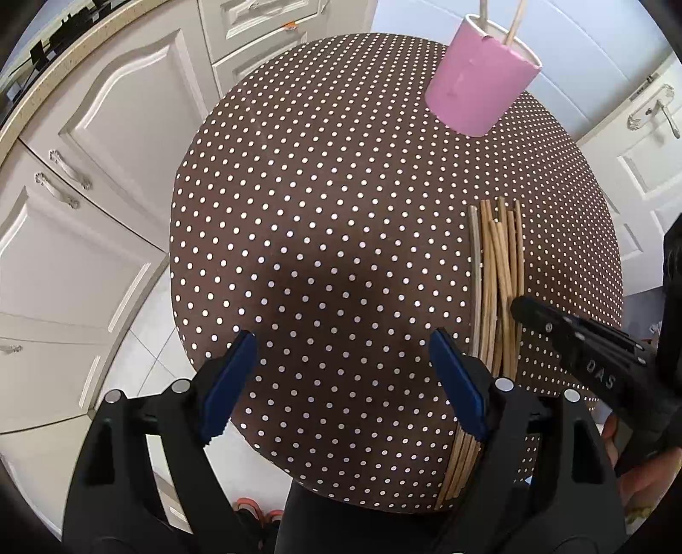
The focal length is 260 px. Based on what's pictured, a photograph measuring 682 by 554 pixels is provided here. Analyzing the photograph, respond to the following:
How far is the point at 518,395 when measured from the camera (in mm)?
62

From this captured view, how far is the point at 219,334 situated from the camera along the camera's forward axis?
0.148 metres

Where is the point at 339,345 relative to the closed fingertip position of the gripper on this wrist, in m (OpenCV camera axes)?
(-0.002, 0.015, 0.026)

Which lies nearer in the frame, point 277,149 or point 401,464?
point 401,464

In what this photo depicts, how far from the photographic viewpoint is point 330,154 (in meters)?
0.188

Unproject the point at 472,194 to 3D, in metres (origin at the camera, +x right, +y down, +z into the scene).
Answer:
(0.110, -0.059, 0.200)

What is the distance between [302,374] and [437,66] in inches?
14.52

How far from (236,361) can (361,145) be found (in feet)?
0.583

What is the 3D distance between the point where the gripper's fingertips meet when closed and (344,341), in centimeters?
3.0

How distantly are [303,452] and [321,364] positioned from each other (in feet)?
0.209

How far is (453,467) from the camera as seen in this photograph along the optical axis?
0.141 metres

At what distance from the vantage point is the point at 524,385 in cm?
16.6

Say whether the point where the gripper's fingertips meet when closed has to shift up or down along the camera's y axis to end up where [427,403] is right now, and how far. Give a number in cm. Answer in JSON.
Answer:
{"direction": "down", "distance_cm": 6.0}

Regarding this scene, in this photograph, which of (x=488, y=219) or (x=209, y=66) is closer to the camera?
(x=488, y=219)

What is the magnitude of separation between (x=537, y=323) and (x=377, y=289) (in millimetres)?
115

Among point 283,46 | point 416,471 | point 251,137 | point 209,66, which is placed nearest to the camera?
point 416,471

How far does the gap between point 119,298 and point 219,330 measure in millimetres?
752

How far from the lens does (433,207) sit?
0.622ft

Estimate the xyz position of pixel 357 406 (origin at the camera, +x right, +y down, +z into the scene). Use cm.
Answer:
(0.9, 9.0, 14.9)

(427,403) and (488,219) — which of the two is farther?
(488,219)

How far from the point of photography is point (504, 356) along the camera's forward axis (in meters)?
0.164

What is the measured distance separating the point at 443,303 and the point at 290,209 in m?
0.123

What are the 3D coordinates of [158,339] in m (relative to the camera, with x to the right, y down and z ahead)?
(-0.641, 0.259, 0.721)

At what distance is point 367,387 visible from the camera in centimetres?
15.3

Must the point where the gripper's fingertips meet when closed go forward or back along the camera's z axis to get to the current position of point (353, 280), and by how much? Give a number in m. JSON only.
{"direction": "forward", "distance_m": 0.037}

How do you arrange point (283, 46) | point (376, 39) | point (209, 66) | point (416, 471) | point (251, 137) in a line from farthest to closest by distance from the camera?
point (283, 46), point (209, 66), point (376, 39), point (251, 137), point (416, 471)

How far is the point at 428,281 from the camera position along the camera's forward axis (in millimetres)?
174
